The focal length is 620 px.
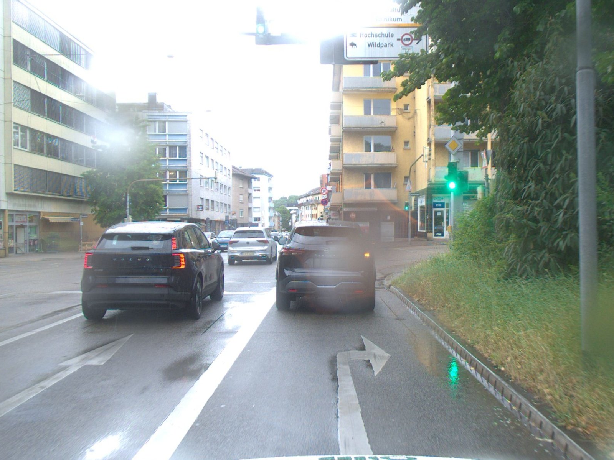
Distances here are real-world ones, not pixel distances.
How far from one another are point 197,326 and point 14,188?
4262cm

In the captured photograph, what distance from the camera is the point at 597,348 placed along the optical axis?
484 centimetres

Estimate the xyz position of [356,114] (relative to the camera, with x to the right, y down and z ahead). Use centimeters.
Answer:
(419, -932, 5207)

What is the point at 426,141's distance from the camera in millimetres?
46082

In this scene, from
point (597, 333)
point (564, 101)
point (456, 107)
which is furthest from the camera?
point (456, 107)

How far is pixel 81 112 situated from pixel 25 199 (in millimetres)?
13174

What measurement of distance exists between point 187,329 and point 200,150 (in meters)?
72.9

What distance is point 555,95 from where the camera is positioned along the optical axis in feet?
27.8

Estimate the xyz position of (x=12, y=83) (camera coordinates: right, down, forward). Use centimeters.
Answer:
(-2173, -1032, 4681)

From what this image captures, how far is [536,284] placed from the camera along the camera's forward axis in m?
8.19

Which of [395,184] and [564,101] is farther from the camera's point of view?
[395,184]

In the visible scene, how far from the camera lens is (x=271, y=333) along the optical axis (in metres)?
10.3

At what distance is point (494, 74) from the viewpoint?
12.2 meters

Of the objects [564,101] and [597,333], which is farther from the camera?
[564,101]

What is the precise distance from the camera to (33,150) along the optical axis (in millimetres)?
51851

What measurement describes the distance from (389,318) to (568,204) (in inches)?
138

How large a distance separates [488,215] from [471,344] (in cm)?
551

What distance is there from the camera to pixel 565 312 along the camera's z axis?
236 inches

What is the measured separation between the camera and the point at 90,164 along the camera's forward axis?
62.2m

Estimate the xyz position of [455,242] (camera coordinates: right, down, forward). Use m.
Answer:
(3.29, 0.27, 13.60)

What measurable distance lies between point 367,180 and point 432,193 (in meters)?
7.79

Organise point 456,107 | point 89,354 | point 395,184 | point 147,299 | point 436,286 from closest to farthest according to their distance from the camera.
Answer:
point 89,354 < point 147,299 < point 436,286 < point 456,107 < point 395,184

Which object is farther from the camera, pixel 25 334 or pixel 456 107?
pixel 456 107
